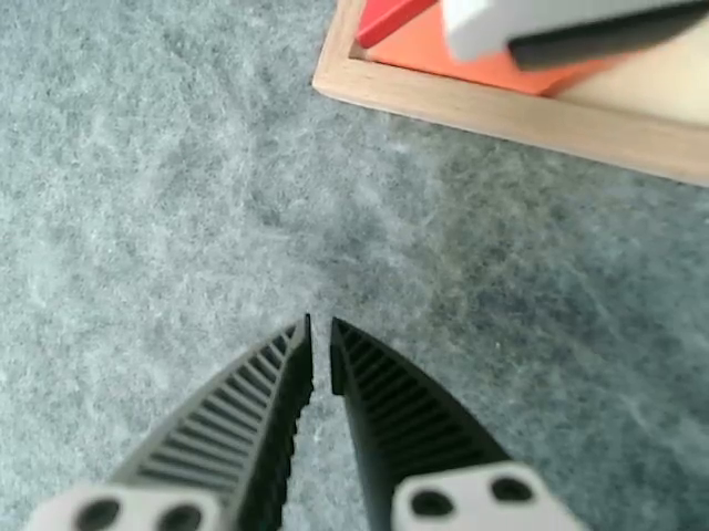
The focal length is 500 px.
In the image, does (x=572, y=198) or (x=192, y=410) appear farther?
(x=572, y=198)

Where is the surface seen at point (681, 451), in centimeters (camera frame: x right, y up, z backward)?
(7.4, -4.0, -11.2)

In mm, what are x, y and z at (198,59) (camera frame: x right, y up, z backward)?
(-54, 75, -175)

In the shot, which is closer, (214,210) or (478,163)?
(478,163)

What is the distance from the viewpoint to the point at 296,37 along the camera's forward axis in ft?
0.522

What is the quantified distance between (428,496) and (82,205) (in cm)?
18.0

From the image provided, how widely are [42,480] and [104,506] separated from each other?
0.532 feet

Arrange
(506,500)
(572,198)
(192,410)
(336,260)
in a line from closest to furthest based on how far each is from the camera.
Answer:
(506,500), (192,410), (572,198), (336,260)

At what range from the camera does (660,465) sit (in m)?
0.114

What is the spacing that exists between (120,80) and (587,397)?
0.191 m

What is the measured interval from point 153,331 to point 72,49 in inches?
4.78

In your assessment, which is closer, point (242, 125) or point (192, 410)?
point (192, 410)

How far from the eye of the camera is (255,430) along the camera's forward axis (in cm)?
9.1

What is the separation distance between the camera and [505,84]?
0.124 metres

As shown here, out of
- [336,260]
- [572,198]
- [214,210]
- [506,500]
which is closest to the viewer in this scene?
[506,500]

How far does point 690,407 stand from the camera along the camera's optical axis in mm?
112

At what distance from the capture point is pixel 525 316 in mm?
127

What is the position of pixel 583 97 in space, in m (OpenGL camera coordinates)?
(0.055, 0.043, -0.121)

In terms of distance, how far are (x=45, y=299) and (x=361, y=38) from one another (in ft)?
0.524

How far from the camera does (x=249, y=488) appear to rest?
0.256ft

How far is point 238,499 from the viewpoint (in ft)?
0.248

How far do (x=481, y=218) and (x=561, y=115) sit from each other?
3.1 centimetres

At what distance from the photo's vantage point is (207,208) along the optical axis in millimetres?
171
